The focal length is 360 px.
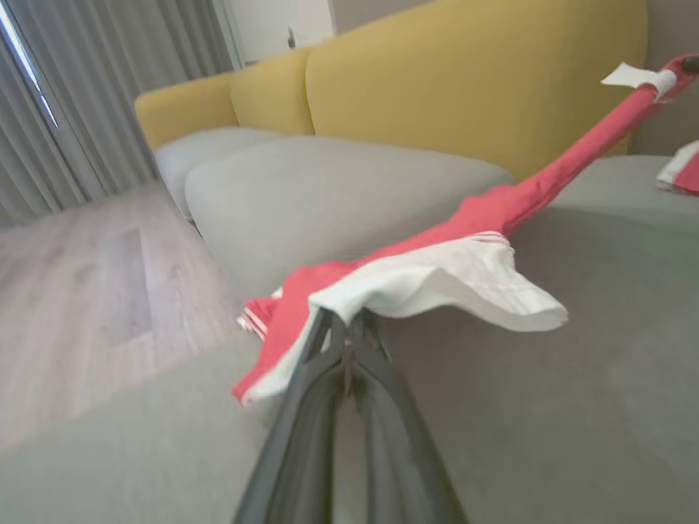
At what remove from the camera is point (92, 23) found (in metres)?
2.597

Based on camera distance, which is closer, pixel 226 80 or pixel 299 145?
pixel 299 145

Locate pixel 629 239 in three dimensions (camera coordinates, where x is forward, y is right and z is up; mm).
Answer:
(341, 272, 22)

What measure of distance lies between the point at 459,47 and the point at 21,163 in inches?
131.11

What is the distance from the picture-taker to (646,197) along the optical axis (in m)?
0.416

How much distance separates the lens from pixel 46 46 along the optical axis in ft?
8.218

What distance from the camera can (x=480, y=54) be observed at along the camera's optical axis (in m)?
0.749

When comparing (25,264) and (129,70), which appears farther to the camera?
(129,70)

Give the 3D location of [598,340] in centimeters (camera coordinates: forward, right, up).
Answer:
(24.1, 17.2, -5.5)

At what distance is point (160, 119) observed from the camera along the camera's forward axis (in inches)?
89.86

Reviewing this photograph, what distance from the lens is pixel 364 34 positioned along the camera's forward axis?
1.114 meters

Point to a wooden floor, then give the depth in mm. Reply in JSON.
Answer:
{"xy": [26, 314], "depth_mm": 1322}

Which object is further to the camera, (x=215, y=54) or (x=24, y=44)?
(x=215, y=54)

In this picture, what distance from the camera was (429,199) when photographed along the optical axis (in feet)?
2.097

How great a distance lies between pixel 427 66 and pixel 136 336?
1103 mm

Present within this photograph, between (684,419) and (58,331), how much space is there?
1531mm

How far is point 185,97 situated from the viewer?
230.4cm

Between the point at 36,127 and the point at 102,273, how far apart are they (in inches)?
79.23
